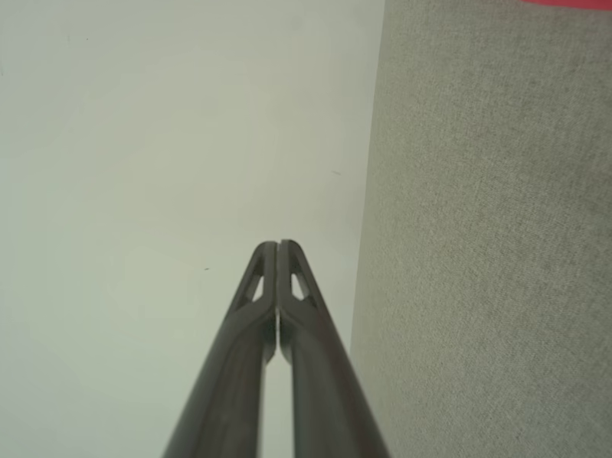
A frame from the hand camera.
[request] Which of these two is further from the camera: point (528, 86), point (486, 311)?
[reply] Point (486, 311).
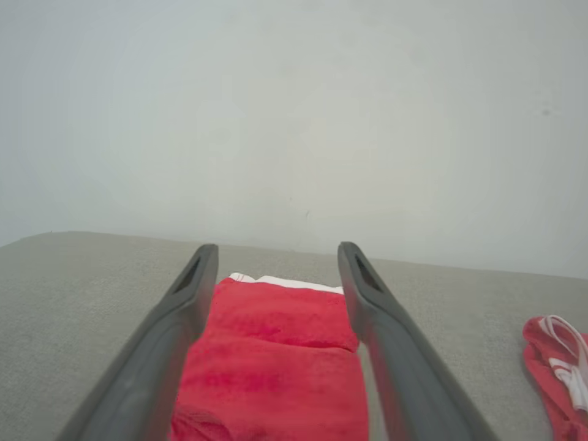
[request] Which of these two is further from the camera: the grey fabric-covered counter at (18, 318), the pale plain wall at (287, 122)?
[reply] The pale plain wall.
